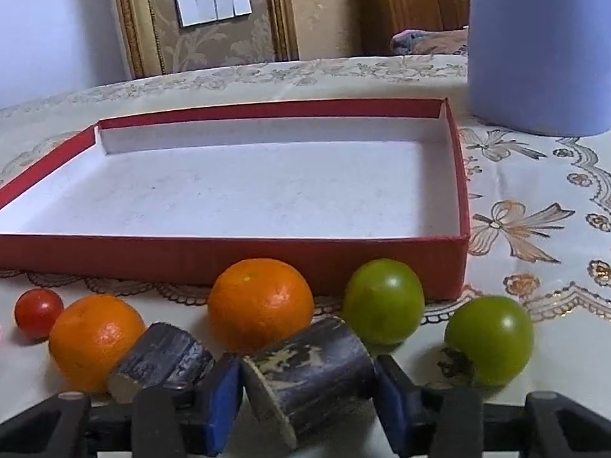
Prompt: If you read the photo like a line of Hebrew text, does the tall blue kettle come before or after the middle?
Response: Before.

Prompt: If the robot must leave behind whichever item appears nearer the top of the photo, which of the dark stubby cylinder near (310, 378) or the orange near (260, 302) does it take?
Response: The dark stubby cylinder.

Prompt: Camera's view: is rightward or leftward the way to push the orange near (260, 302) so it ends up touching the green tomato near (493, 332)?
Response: Rightward.

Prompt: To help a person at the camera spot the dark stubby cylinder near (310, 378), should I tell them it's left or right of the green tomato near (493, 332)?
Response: Left.

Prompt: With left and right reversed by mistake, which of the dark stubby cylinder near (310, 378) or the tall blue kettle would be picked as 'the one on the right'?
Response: The dark stubby cylinder.

